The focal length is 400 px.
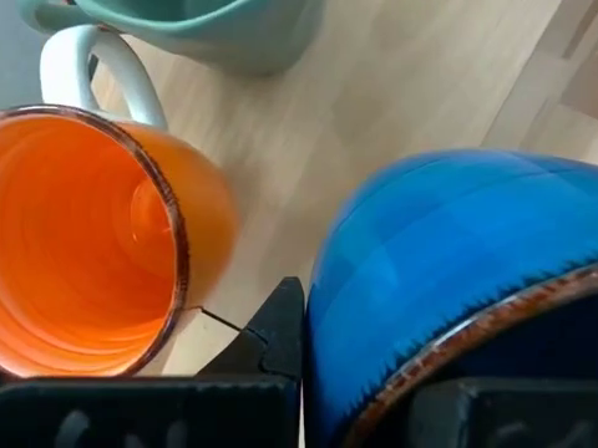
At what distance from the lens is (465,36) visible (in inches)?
7.38

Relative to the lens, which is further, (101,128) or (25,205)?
(25,205)

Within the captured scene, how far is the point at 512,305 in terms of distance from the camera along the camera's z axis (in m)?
0.054

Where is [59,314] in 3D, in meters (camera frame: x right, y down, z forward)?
(-0.087, 0.033, 0.140)

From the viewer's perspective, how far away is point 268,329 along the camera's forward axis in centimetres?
7.5

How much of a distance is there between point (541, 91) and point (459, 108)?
0.072m

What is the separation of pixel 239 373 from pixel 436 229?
4.0 cm

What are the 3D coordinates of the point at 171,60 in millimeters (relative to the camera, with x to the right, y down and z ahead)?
(-66, -84, 204)

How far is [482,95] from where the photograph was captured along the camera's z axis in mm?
190

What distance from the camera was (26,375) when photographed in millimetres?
120

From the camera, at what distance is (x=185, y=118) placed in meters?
0.208

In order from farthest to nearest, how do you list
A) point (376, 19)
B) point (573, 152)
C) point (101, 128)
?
point (573, 152)
point (376, 19)
point (101, 128)

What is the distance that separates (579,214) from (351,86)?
0.152 meters

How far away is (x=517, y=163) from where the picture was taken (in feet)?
0.263

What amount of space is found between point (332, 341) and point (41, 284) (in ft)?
0.408

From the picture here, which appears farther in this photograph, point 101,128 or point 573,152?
point 573,152

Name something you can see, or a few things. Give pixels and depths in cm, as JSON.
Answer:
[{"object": "blue mug", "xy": [464, 274], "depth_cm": 6.0}]

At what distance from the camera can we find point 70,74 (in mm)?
122
